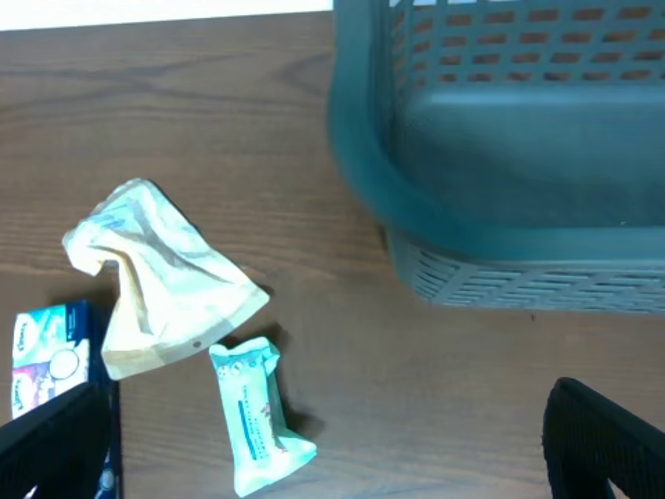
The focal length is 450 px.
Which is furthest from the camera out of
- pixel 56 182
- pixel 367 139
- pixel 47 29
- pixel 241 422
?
pixel 47 29

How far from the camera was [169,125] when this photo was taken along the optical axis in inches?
20.81

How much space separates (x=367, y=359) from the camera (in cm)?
42.7

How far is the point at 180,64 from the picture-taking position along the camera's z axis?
1.837 feet

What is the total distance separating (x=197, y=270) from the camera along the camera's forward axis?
1.455 ft

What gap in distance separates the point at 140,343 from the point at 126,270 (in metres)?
0.07

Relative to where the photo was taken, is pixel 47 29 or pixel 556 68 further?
pixel 47 29

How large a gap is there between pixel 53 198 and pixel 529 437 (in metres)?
0.56

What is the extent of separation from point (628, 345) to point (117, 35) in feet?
2.26

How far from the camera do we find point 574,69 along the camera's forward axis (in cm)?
45.5

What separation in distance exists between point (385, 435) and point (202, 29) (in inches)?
20.96

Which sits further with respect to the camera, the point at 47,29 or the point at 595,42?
the point at 47,29

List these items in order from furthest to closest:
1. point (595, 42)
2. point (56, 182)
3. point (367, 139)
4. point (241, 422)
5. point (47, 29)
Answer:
point (47, 29), point (56, 182), point (595, 42), point (241, 422), point (367, 139)

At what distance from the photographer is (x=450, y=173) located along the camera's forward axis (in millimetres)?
459

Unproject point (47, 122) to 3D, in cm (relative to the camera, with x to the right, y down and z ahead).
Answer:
(-36.0, -16.0, 54.1)

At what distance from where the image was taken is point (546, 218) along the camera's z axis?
1.447ft

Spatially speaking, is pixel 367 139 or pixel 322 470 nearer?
pixel 367 139

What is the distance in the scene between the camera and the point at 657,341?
1.386 feet

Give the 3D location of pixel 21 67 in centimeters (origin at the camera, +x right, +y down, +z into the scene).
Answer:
(-42.0, -24.6, 57.4)

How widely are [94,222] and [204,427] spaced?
22.6 cm

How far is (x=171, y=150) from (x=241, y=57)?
152mm

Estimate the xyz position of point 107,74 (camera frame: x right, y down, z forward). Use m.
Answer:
(-0.292, -0.227, 0.561)

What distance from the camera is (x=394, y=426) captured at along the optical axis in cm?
40.7
